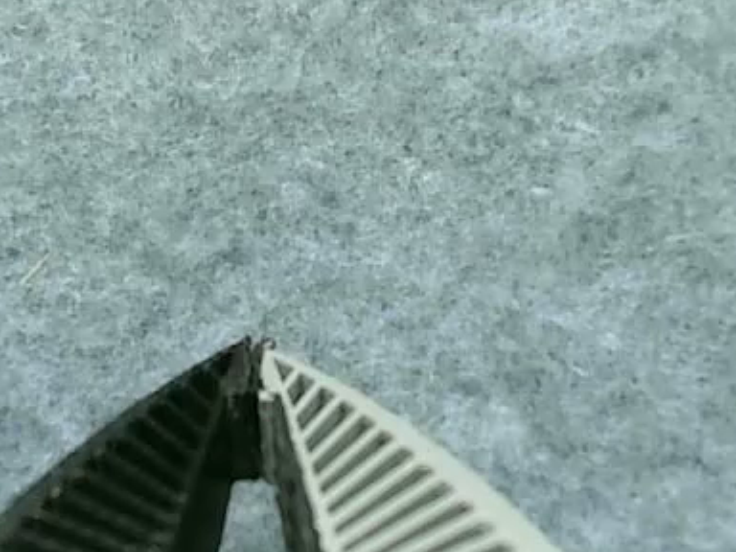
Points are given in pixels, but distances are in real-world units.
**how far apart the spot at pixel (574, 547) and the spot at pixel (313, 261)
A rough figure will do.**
59mm

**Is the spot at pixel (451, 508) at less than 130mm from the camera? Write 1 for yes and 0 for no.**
1

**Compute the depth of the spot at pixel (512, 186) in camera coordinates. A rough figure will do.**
140mm

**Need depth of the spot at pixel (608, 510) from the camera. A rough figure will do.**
137mm

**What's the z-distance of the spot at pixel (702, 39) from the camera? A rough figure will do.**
141mm

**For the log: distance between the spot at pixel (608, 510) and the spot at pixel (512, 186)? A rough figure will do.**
52mm

